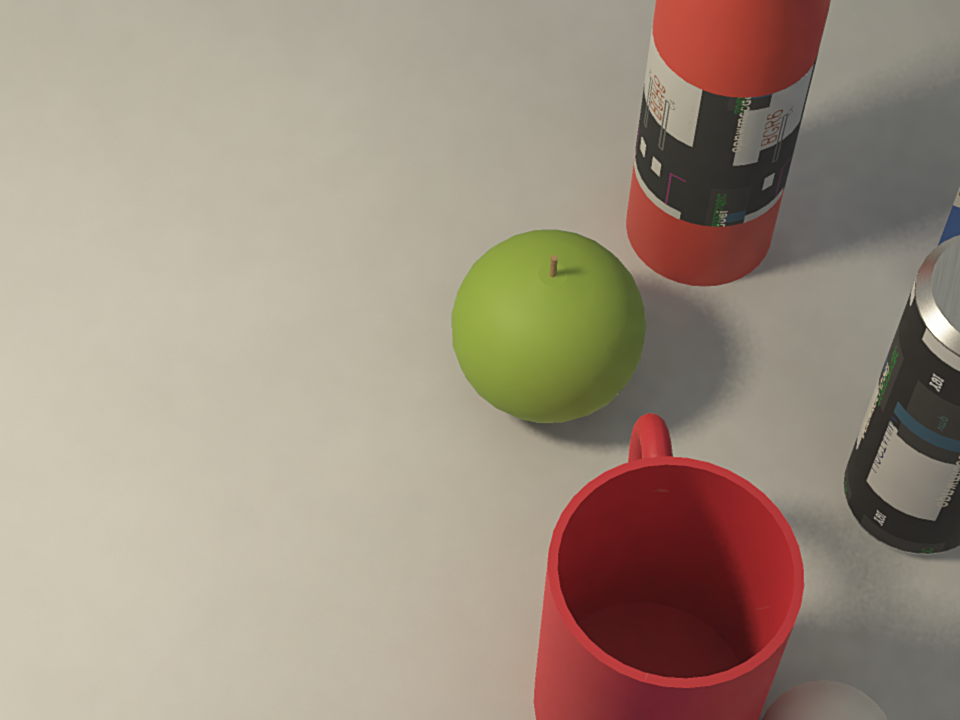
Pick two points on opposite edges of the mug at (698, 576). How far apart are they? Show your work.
True span ≈ 7.8 cm
Endpoints: (547, 561), (803, 588)
Apparent span = √((803 − 547)² + (588 − 561)²) = 257 px
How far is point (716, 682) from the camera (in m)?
0.544
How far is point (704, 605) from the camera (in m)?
0.654
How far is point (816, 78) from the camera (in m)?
0.809
